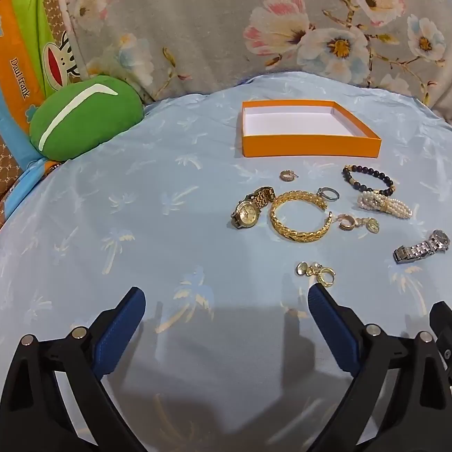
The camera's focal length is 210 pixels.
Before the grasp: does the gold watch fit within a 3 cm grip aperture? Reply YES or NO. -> YES.
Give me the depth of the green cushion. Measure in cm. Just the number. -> 46.3
